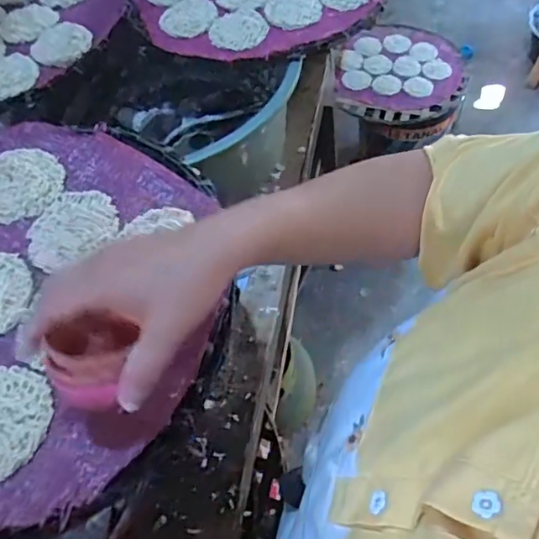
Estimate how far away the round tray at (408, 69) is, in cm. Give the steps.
Endpoints: (334, 78), (467, 78)
Real span ≈ 37.9 cm
Span in the image = 467 - 334 = 133 px
Focal length ≈ 530 px
Depth = focal length · real span / span in the image = 530 · 37.9 / 133 = 151.0 cm
